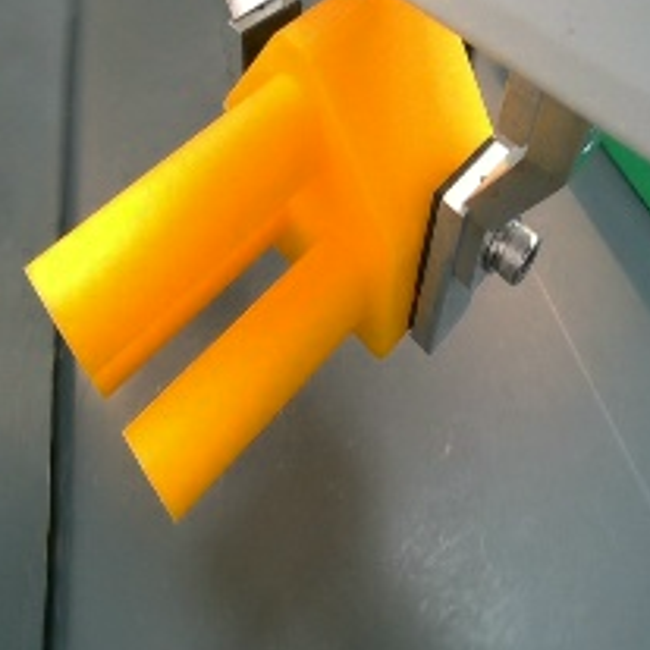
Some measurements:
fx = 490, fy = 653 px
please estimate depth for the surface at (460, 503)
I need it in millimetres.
212 millimetres.
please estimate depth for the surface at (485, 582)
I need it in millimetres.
198 millimetres.
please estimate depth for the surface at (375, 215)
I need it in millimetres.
115 millimetres.
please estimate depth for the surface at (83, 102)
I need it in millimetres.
336 millimetres.
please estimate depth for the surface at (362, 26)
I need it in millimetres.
113 millimetres.
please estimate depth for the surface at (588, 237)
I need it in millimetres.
278 millimetres.
